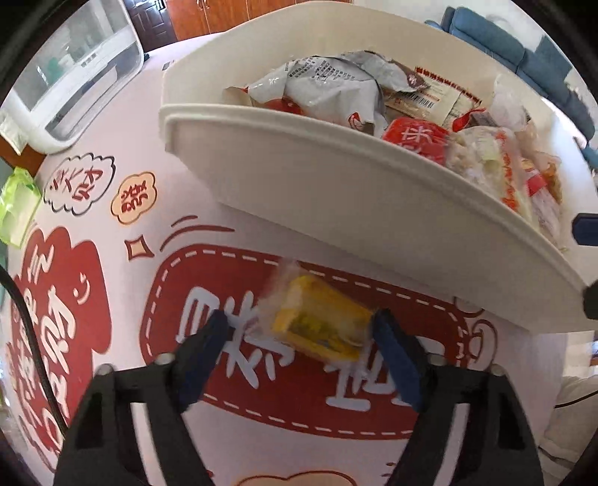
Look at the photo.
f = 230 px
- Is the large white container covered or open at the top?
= Open at the top.
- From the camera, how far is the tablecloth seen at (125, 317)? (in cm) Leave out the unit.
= 12.1
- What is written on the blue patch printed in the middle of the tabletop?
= The patch is dark red, with white Chinese characters.
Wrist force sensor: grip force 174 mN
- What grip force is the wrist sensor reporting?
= The wrist sensor reports a grip force of 174 mN.
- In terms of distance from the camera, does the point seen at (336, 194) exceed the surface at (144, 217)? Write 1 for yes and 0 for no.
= 0
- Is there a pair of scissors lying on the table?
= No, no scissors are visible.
